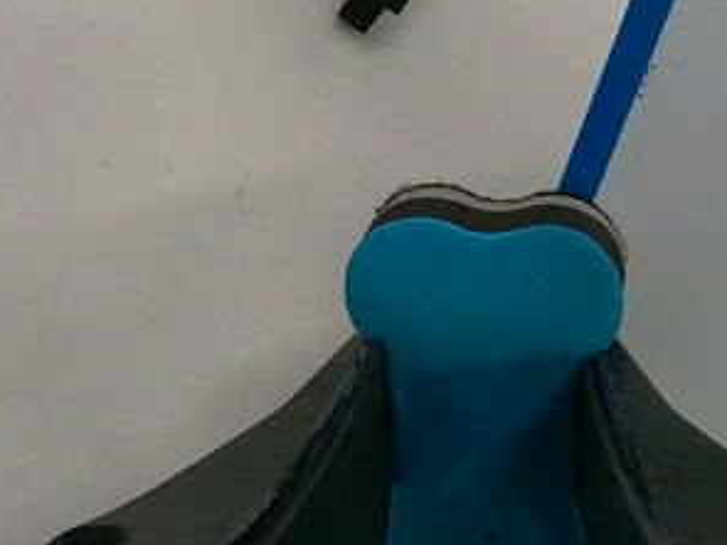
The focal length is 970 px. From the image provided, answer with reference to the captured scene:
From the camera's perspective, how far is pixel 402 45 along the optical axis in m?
0.27

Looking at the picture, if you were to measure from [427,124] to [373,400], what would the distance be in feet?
0.53

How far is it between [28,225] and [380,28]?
0.361 feet

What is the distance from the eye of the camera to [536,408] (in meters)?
0.11

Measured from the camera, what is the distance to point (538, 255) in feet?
0.42

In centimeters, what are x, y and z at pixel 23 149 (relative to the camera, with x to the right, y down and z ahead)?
(-6.9, -2.6, 21.3)

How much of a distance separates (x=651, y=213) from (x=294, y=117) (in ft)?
0.42

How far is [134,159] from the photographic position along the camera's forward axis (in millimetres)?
224

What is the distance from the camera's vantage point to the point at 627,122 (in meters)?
0.13

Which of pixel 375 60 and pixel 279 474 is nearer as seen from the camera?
pixel 279 474

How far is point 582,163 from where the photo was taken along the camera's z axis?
0.14m

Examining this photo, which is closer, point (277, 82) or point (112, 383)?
point (112, 383)

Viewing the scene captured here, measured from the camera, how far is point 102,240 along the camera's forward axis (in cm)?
21.4

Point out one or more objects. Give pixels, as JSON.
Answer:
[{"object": "small blue bone-shaped eraser", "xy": [479, 430]}]

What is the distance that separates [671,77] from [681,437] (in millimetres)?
54

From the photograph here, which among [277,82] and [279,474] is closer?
[279,474]

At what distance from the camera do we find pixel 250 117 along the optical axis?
24.1 cm

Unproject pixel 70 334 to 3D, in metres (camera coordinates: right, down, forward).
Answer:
(-0.057, 0.012, 0.205)
